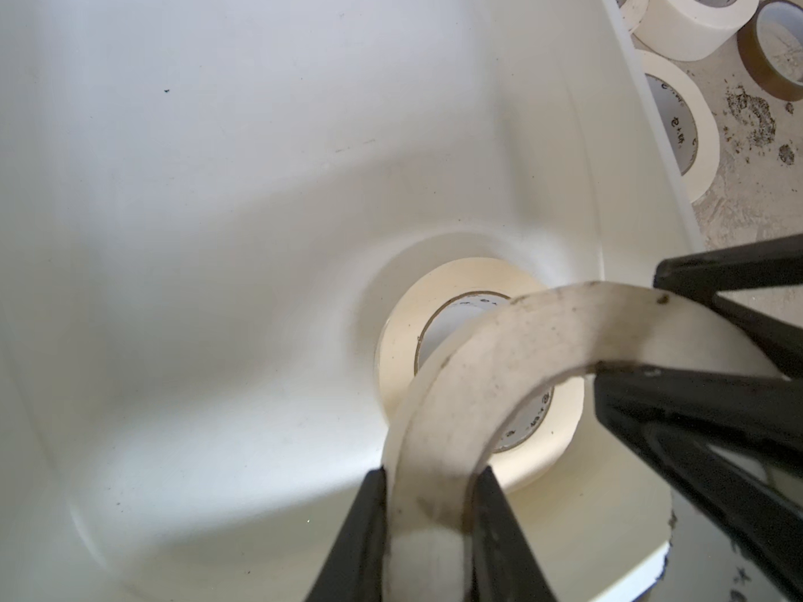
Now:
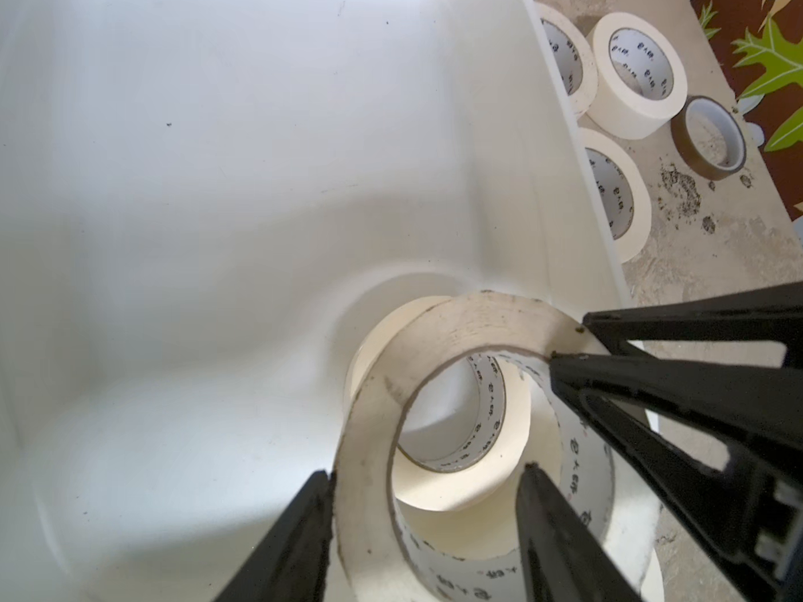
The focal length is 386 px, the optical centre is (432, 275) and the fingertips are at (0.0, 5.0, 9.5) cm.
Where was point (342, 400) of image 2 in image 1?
[372, 378]
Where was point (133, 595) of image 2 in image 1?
[173, 585]
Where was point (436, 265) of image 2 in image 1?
[467, 224]
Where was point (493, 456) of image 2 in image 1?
[544, 433]
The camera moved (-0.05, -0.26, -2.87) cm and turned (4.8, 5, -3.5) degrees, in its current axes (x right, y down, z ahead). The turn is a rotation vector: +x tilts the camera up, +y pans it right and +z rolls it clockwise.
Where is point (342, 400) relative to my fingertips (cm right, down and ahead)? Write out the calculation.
Same point in image 1: (372, 378)
Lens distortion: small, but non-square pixels can throw off triangulation
Estimated depth ≈ 24.9 cm
Right of the camera ≈ -5.8 cm
Down from the camera ≈ 7.6 cm
Offset = (right, down, depth) − fingertips = (-5.8, 7.6, 24.9) − (0.0, 5.0, 9.5) = (-5.8, 2.6, 15.4) cm
Between the fingers? no
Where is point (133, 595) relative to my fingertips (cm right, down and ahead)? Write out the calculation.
Same point in image 1: (173, 585)
Lens distortion: small
With the camera's turn undone = (173, 585) rotated by (-4.8, -5, 3.5) degrees = (75, 647)
Disparity in x = 75 − 133 = -58 px
Pixels from centre = 75 − 432 = -357 px
Depth = (focal length × move right − pixels from centre × move ahead) / disparity = (386 × (-0.05) − (-357) × (-2.87)) / (-58) = (-19.3 − 1024.59) / (-58) = -1043.89 / (-58) = 18.0 cm
Right of the camera ≈ -14.0 cm
Down from the camera ≈ 14.1 cm
Offset = (right, down, depth) − fingertips = (-14.0, 14.1, 18.0) − (0.0, 5.0, 9.5) = (-14.0, 9.1, 8.5) cm
Between the fingers? no
